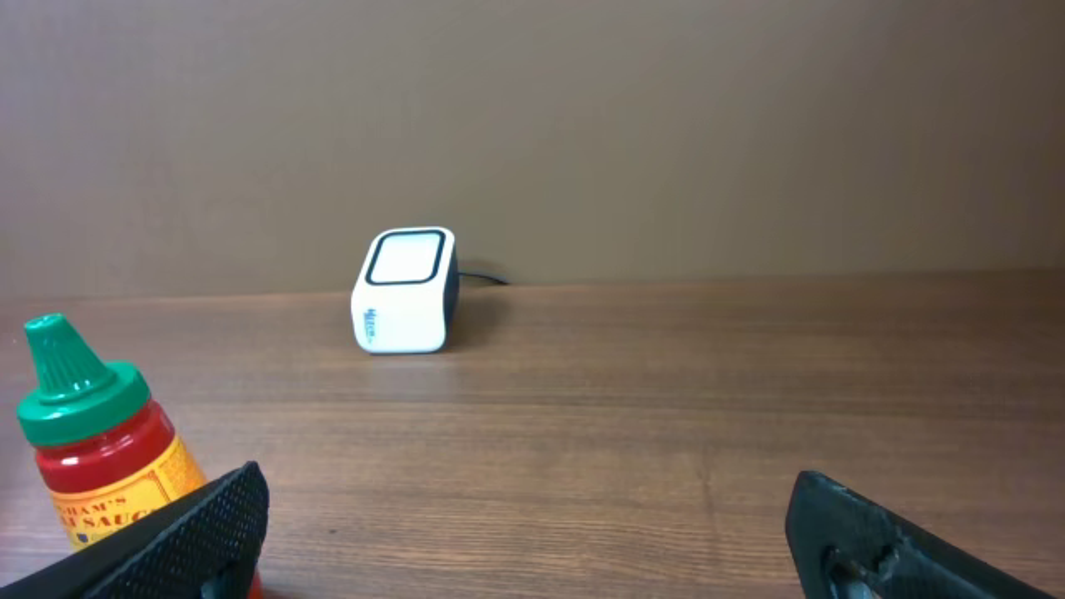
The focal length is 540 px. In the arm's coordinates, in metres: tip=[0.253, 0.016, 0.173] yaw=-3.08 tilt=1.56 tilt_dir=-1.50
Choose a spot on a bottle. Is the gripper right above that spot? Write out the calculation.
Bottle: pixel (117, 465)
Spot straight below the gripper: below the picture
Offset right in the picture ≈ -0.162 m
Offset up in the picture ≈ 0.083 m
Picture right, in the arm's axes = (cos(yaw), sin(yaw)) = (cos(-3.08), sin(-3.08)) = (-0.998, -0.062)
Picture up, in the arm's axes = (-sin(yaw), cos(yaw)) = (0.062, -0.998)
Move = offset right · picture right + offset up · picture up = -0.162 · (-0.998, -0.062) + 0.083 · (0.062, -0.998) = (0.167, -0.073) m
Goal = tip + move = (0.253, 0.016) + (0.167, -0.073) = (0.420, -0.057) m
Length of the move = √(0.167² + (-0.073)²) = 0.182 m
Lined up (within 0.02 m)? 0.182 ≥ 0.02, so no
